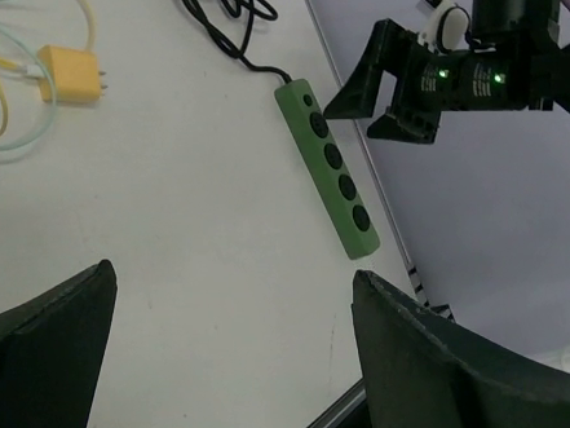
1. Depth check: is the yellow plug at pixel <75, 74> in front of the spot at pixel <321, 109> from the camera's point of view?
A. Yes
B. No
A. Yes
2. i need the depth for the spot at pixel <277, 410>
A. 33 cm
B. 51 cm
B. 51 cm
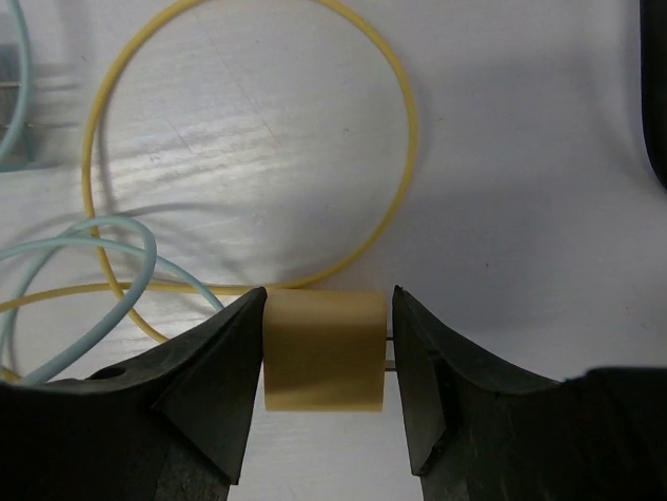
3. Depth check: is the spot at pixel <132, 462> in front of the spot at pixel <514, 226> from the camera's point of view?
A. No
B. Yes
B. Yes
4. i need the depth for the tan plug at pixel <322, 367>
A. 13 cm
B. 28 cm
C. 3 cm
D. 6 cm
A. 13 cm
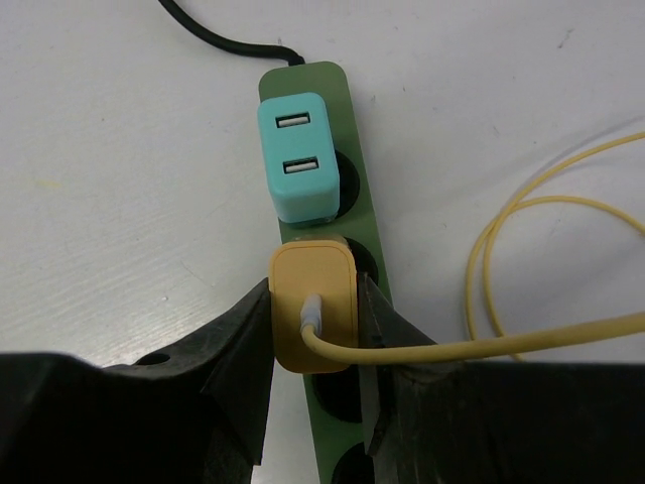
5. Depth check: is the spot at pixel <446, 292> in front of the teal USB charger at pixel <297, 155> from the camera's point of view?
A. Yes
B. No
B. No
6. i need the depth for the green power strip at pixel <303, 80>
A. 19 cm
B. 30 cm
A. 19 cm
